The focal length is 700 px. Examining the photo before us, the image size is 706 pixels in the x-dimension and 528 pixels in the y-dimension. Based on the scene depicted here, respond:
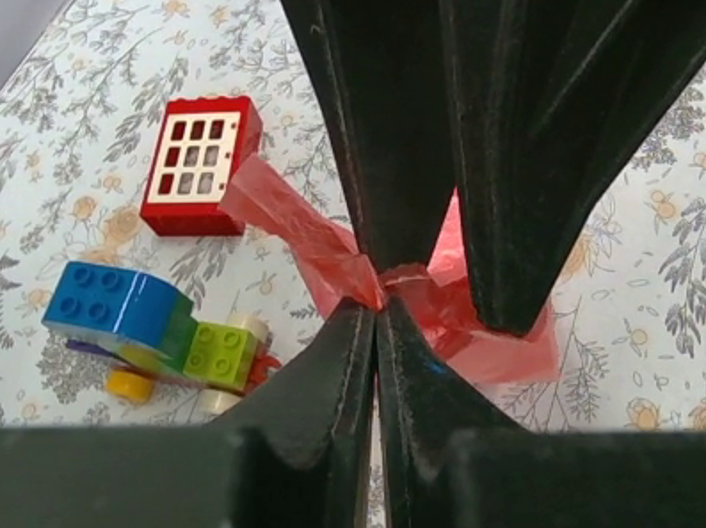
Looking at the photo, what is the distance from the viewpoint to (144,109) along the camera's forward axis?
1.814 feet

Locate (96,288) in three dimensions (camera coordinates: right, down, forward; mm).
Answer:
(-123, 12, 342)

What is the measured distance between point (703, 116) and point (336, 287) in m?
0.415

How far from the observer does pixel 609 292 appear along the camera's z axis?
0.425 meters

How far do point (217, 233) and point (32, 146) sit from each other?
7.45 inches

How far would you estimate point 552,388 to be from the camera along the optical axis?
1.338 ft

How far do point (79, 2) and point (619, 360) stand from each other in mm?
540

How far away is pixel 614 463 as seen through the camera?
0.033 meters

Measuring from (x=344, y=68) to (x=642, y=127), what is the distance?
0.057m

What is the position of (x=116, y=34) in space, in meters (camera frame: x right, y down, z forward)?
(-0.203, -0.197, 0.594)

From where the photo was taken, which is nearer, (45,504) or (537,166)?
(45,504)

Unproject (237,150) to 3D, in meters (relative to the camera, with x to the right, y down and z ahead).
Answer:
(-0.080, -0.079, 0.484)

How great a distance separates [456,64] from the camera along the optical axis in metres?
0.107

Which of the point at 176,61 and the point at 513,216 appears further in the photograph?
the point at 176,61

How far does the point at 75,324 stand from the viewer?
0.337 meters

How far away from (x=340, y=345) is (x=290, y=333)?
0.346 metres

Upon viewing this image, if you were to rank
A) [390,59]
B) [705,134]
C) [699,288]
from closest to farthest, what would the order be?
1. [390,59]
2. [699,288]
3. [705,134]

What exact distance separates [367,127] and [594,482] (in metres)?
0.109

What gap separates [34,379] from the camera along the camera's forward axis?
0.471m

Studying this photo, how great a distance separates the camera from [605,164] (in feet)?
0.418

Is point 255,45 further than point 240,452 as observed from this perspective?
Yes

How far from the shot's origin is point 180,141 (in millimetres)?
490

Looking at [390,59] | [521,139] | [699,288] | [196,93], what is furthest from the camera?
[196,93]
